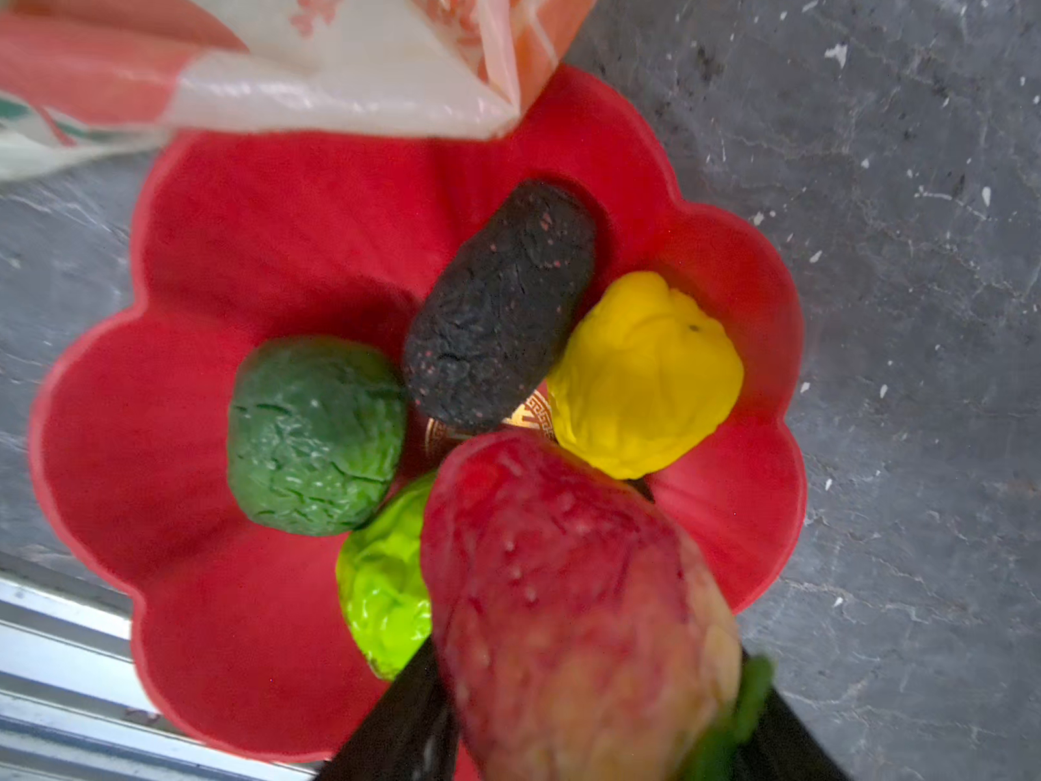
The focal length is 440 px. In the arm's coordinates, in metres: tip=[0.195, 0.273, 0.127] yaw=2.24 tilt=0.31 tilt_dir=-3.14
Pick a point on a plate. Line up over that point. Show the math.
Plate: pixel (245, 223)
Going straight down, the gripper lands at: (533, 445)
Offset right in the image ≈ -0.087 m
Offset up in the image ≈ 0.087 m
Image right, in the arm's axes = (cos(yaw), sin(yaw)) = (cos(2.24), sin(2.24)) = (-0.620, 0.784)
Image up, in the arm's axes = (-sin(yaw), cos(yaw)) = (-0.784, -0.620)
Move = offset right × image right + offset up × image up = -0.087 × (-0.620, 0.784) + 0.087 × (-0.784, -0.620) = (-0.014, -0.122) m
New position = tip + move = (0.195, 0.273) + (-0.014, -0.122) = (0.181, 0.151) m
Distance to move = √((-0.014)² + (-0.122)²) = 0.123 m
Lined up to begin with (within 0.02 m)? 0.123 ≥ 0.02, so no
